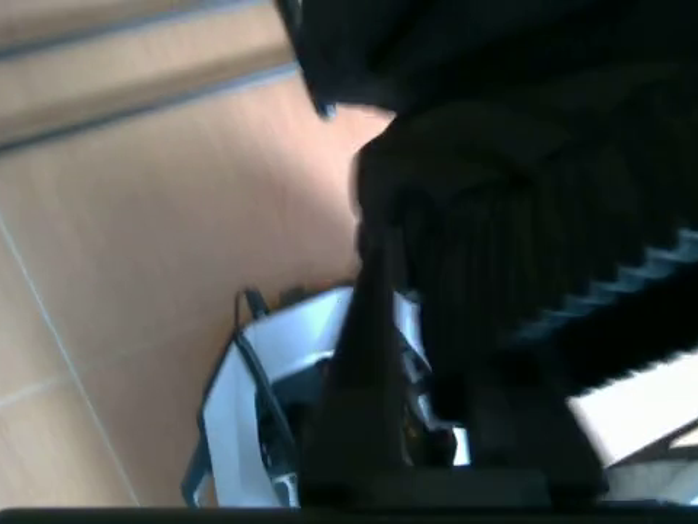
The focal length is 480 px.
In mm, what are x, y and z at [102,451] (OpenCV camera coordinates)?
(-500, 387, 998)

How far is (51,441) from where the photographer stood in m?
0.976

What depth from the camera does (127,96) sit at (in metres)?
0.984

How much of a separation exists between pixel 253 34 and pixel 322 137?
0.259 meters

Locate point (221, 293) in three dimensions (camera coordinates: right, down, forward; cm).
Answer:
(-27.1, 6.7, 104.2)

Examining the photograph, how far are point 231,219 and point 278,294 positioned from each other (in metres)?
0.192

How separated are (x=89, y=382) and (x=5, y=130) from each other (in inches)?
20.04

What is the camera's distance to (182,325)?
1.026 meters

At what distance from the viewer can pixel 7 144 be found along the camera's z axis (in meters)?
0.930

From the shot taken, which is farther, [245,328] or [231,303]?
[231,303]

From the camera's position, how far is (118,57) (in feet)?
3.208

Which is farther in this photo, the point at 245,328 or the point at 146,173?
the point at 146,173

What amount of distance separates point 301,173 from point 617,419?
1.077 m

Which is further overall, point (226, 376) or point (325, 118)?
point (325, 118)

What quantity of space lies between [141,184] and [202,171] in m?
0.122

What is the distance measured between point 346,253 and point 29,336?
653mm

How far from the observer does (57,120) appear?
0.957 meters

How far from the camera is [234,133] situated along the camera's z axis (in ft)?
3.396

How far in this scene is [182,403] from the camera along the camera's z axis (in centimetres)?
103.0

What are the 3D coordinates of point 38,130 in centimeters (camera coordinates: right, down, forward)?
(-59.4, -25.3, 95.0)

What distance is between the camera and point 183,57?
1006mm
